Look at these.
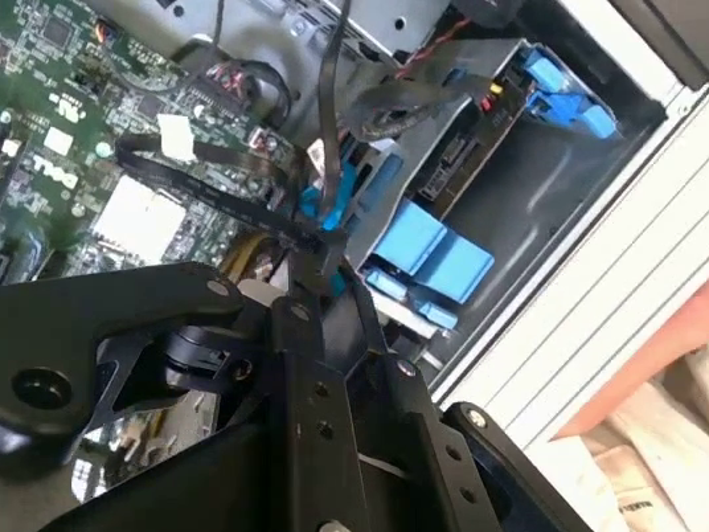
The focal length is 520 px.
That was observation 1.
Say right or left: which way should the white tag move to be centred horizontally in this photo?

right

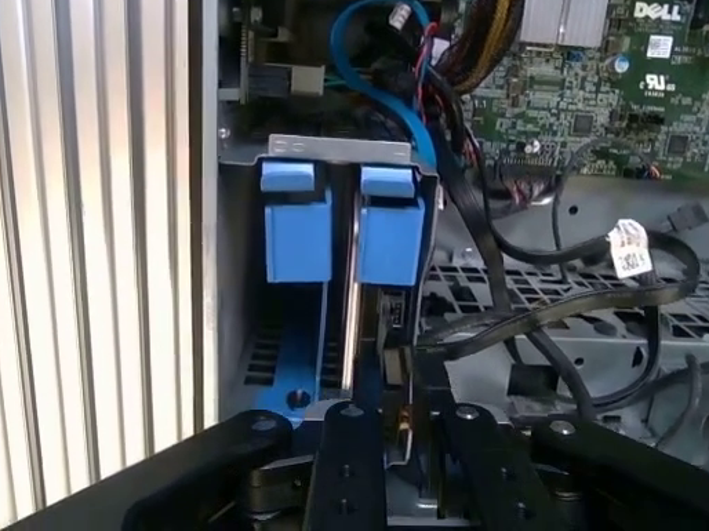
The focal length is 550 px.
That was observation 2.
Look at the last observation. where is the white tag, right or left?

right

